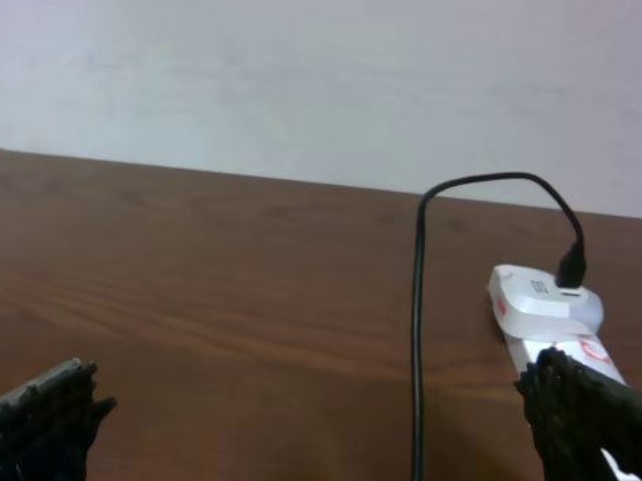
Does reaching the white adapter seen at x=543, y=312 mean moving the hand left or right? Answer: right
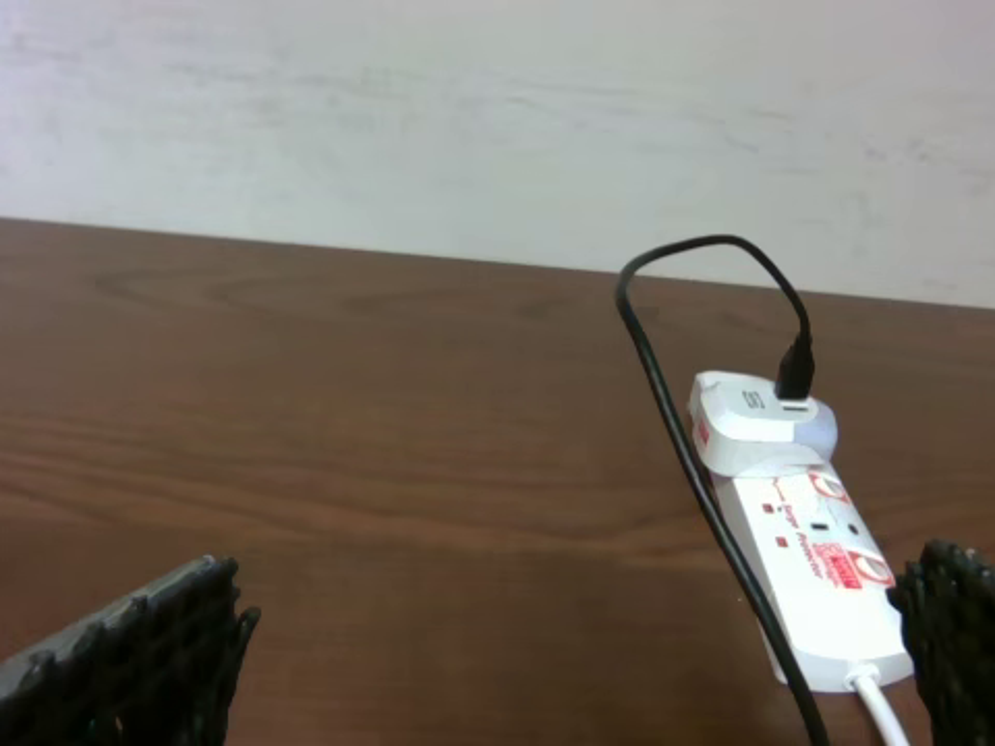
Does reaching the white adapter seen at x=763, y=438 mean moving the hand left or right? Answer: right
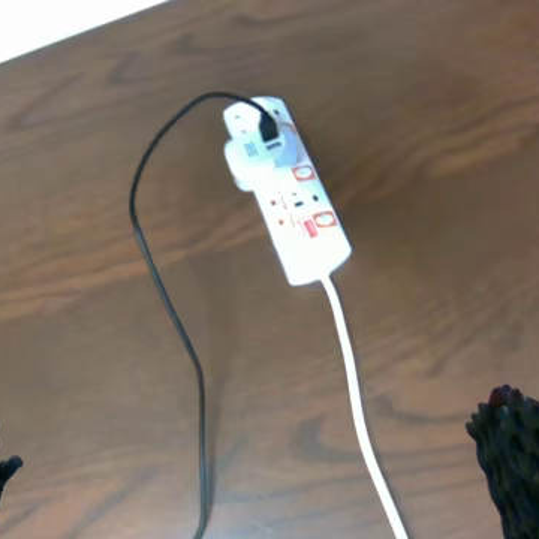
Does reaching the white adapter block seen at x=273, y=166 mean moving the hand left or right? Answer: right
